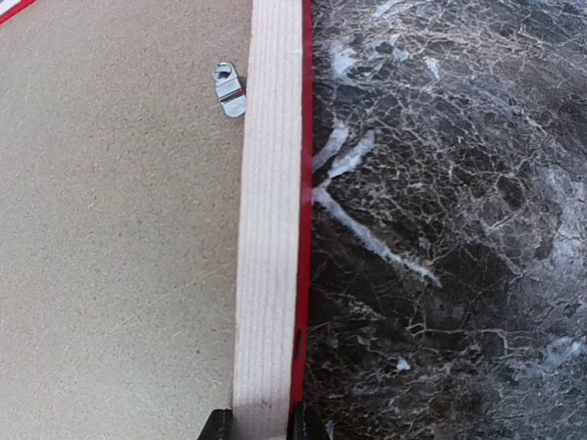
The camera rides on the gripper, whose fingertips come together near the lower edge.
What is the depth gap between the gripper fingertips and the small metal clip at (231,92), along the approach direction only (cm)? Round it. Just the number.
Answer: 5
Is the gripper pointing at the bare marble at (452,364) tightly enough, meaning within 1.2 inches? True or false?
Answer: False.
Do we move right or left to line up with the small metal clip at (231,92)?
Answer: left
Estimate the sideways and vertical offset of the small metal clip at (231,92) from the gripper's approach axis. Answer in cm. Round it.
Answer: 1 to the left, 9 up
